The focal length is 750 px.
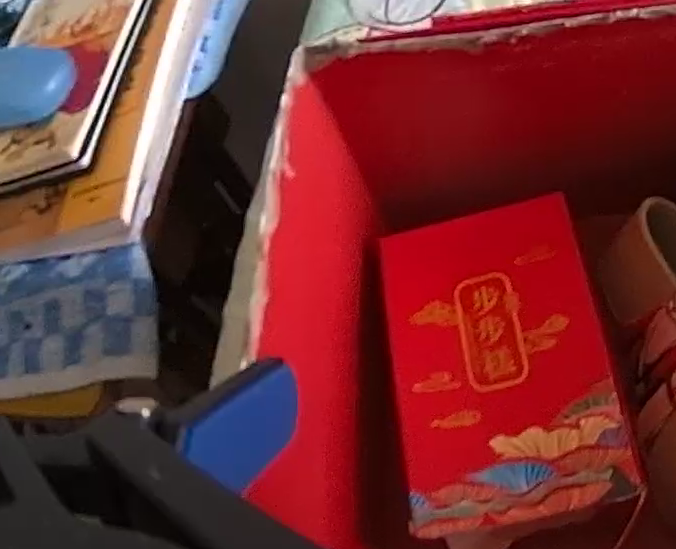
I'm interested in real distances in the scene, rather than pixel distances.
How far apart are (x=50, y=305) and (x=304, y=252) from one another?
0.253m

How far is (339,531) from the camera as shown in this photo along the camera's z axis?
0.241 metres

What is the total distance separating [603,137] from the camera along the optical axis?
10.65 inches

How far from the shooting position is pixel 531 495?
23.7 cm

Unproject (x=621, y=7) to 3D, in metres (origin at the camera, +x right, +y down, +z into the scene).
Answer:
(0.092, -0.089, 0.220)

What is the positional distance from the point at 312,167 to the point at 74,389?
0.233 meters

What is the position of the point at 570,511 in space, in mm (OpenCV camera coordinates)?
(74, 82, 233)

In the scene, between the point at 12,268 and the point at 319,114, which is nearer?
the point at 319,114

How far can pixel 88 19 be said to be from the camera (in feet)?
1.721

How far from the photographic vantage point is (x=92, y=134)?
0.461 m

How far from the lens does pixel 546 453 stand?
24.1 centimetres

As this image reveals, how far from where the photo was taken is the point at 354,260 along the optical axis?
0.292m

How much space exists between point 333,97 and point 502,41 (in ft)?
0.219

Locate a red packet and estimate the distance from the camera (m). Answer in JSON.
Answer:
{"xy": [506, 359], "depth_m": 0.263}

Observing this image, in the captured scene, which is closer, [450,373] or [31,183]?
[450,373]

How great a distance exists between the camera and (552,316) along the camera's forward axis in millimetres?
263

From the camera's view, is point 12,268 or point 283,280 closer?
point 283,280

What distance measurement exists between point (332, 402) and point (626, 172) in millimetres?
152
